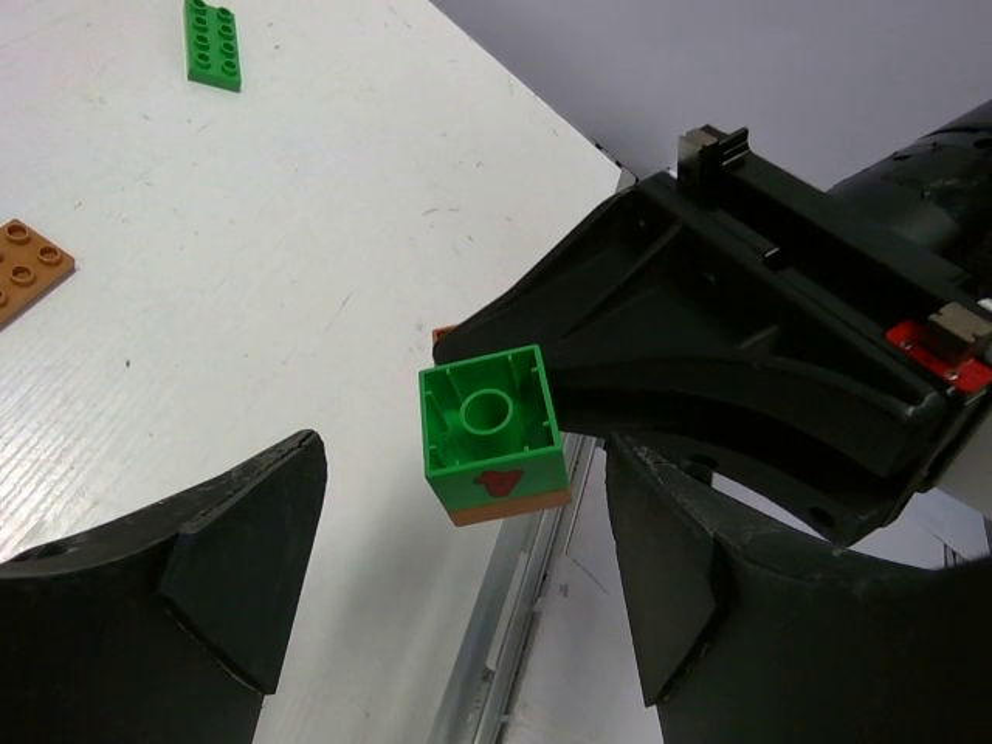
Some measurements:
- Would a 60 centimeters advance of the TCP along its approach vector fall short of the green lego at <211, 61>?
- nope
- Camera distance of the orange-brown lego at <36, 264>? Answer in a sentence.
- The depth is 28.8 centimeters.
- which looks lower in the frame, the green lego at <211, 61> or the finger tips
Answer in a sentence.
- In the frame, the finger tips appear lower than the green lego at <211, 61>.
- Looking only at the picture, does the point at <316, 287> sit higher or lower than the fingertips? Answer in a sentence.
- The point at <316, 287> is higher in the picture.
